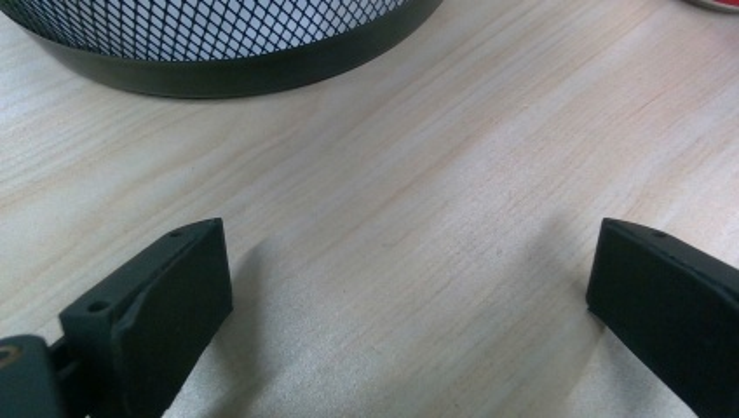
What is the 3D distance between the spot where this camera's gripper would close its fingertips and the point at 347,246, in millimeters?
17

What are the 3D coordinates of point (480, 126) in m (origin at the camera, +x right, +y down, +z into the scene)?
(0.040, -0.030, 0.135)

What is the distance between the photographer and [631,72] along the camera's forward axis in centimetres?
14.6

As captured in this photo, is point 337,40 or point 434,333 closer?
point 434,333

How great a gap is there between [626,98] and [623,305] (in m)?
0.097

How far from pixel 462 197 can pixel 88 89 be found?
14.9 cm

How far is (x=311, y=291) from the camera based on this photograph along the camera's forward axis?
0.109 m

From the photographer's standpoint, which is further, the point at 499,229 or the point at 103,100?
the point at 103,100

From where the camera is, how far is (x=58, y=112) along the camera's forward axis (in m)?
0.142

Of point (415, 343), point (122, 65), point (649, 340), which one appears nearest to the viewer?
point (649, 340)

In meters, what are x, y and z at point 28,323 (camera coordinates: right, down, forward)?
(-0.097, 0.032, 0.107)

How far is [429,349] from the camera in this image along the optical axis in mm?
102

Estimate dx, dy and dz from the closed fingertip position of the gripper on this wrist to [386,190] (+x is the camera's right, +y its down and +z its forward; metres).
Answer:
(-0.004, -0.014, 0.011)

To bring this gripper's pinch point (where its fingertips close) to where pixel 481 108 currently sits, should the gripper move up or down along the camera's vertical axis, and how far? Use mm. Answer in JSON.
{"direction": "up", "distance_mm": 45}

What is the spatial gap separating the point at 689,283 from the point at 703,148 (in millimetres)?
94

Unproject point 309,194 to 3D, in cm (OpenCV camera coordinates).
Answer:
(-2.0, -0.5, 12.4)

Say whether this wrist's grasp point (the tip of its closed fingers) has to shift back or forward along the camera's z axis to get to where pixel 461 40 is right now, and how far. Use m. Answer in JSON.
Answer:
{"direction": "forward", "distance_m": 0.042}

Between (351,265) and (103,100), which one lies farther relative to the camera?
(103,100)

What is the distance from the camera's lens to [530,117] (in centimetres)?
13.7

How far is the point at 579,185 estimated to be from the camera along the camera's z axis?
0.122m

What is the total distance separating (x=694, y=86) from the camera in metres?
0.142

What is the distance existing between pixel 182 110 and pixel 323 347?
10.2cm

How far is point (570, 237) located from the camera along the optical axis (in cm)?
11.6

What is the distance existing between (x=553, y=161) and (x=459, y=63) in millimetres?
54

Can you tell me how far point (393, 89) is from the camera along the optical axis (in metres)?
0.144

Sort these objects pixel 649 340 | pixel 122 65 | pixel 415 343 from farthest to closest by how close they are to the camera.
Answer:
pixel 122 65 > pixel 415 343 > pixel 649 340

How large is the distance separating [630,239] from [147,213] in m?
0.133
